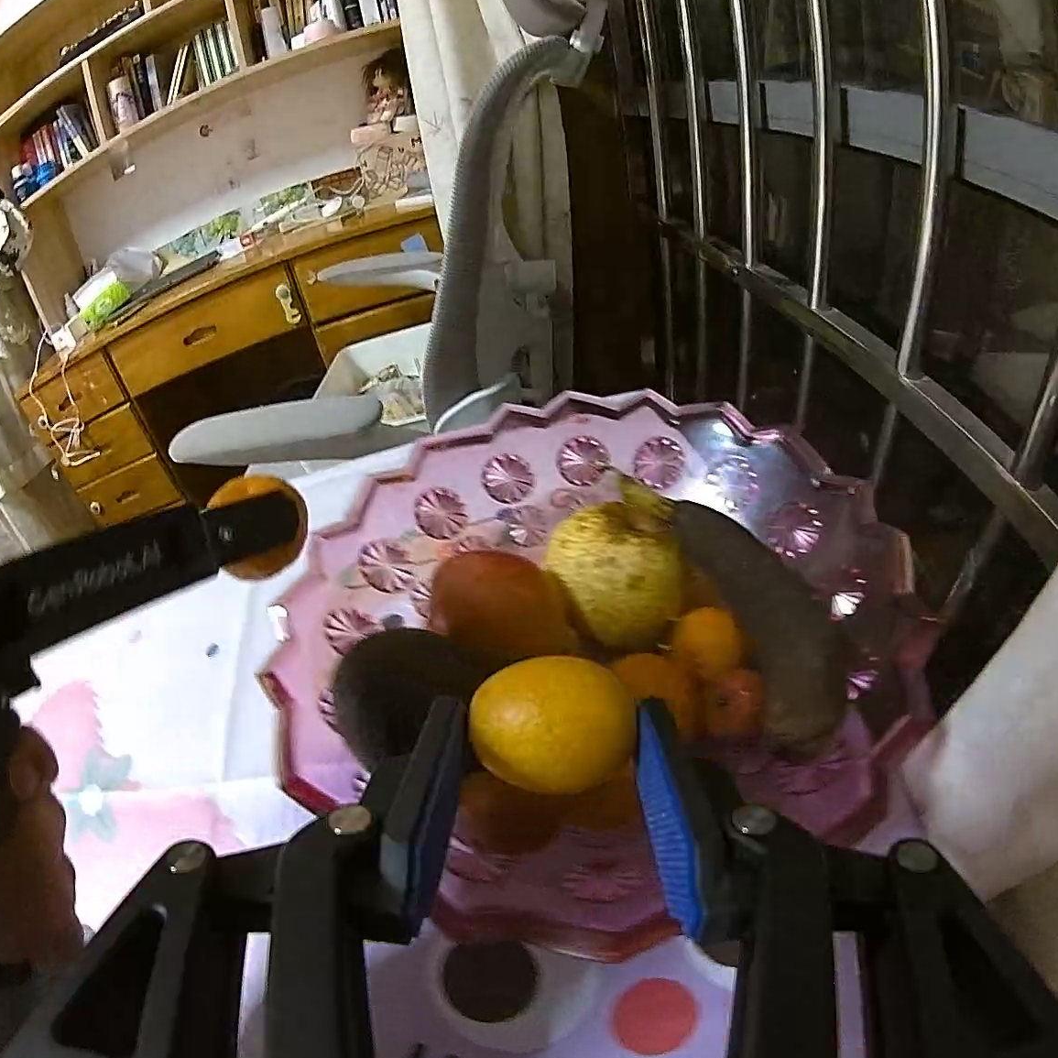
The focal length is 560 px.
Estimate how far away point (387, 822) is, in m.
0.077
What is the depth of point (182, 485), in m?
1.199
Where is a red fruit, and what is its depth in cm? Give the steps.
Location: (495, 602)
Edges: (428, 619), (566, 595)
Span in pixels = sqrt((566 - 428)**2 + (619 - 595)**2) = 140 px
Physical span ~ 5.8 cm
Depth = focal length * physical span / span in pixels = 560 * 5.8 / 140 = 23.2 cm
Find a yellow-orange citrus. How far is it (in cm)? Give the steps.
Location: (551, 723)
Edges: (552, 656), (552, 795)
Span in pixels = 795 - 656 = 139 px
Physical span ~ 2.9 cm
Depth = focal length * physical span / span in pixels = 560 * 2.9 / 139 = 11.7 cm
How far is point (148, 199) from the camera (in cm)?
103.5
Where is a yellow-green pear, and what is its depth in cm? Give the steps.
Location: (619, 570)
Edges: (578, 510), (674, 621)
Span in pixels = sqrt((674 - 578)**2 + (621 - 510)**2) = 147 px
Physical span ~ 6.6 cm
Depth = focal length * physical span / span in pixels = 560 * 6.6 / 147 = 25.1 cm
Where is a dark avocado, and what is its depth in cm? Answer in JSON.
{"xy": [381, 687], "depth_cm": 17.9}
